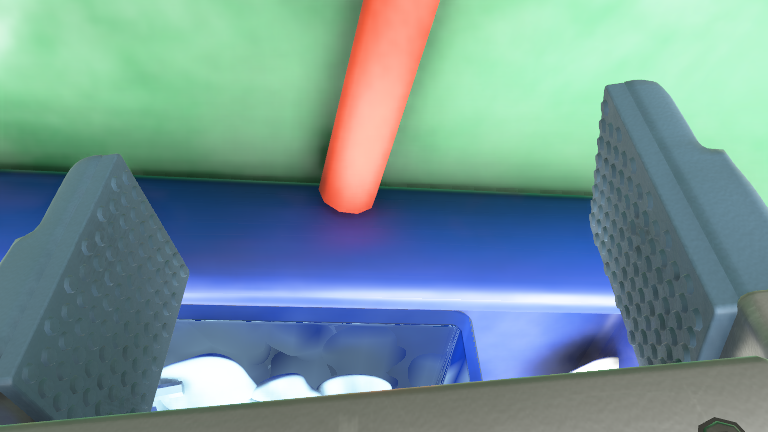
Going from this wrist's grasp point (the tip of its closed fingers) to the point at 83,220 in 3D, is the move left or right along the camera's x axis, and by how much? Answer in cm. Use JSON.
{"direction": "left", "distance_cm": 5.0}

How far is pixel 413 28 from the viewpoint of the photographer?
158 mm

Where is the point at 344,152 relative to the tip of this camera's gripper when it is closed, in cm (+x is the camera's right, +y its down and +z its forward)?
(-0.9, -1.4, 5.7)

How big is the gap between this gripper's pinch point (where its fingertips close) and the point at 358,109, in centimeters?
5.2

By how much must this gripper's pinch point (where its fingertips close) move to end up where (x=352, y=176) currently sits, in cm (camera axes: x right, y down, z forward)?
(-0.7, -0.7, 6.2)

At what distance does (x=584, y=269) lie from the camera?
7.87 inches

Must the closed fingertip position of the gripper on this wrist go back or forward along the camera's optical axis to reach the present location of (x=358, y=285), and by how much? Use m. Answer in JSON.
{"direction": "forward", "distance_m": 0.056}

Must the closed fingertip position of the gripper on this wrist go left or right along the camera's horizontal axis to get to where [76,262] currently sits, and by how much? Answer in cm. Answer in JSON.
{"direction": "left", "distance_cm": 4.9}

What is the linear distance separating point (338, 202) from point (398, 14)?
0.068 metres

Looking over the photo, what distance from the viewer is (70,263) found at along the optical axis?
10.3 cm

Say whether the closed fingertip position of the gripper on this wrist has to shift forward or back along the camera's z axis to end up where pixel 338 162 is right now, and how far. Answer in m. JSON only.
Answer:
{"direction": "forward", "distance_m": 0.061}

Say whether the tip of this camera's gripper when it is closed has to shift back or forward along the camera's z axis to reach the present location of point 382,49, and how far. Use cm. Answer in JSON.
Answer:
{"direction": "forward", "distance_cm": 3.1}

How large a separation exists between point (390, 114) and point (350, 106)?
1.2 cm

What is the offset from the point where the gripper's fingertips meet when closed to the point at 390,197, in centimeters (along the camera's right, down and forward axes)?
(0.5, -0.1, 8.3)

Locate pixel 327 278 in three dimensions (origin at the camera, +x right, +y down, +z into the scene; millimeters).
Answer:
(-17, 19, 186)

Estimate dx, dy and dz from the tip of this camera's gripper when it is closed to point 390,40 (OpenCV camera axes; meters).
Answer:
(0.005, -0.040, 0.029)

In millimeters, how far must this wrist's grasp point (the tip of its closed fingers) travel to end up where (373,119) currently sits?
52

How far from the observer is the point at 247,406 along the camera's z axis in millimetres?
69

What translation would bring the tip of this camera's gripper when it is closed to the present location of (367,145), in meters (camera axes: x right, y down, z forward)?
(-0.002, -0.016, 0.053)
